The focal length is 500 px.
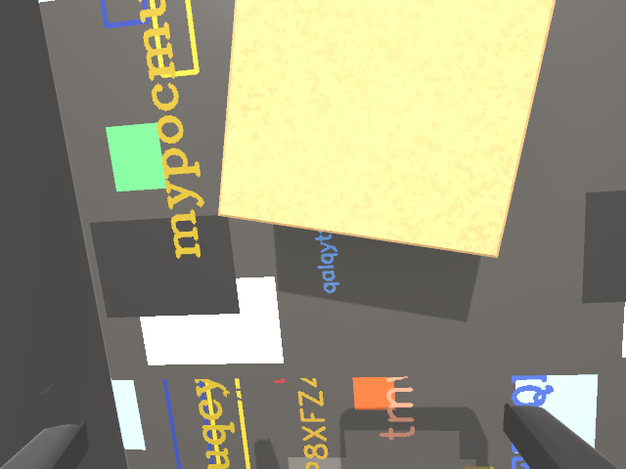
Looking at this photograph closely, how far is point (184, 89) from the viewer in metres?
0.197

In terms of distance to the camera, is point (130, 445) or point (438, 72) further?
point (130, 445)

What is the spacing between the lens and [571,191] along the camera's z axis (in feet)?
0.613

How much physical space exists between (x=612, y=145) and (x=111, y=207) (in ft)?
0.651

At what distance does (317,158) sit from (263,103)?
0.064ft

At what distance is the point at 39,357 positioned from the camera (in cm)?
24.9

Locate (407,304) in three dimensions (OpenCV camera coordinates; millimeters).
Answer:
(39, 29, 205)

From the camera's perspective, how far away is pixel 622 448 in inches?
8.17

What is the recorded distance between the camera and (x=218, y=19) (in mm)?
189

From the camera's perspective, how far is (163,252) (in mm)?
214

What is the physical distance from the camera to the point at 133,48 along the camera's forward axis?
19.5cm

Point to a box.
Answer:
[381,116]

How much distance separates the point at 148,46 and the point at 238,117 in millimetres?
91

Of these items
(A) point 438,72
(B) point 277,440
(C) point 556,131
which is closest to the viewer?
(A) point 438,72

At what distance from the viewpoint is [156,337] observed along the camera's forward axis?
224 mm

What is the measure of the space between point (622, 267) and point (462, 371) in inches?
2.92

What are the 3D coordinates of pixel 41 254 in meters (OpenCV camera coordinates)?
(-0.139, 0.010, 0.255)

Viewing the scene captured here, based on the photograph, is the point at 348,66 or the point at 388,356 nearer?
the point at 348,66
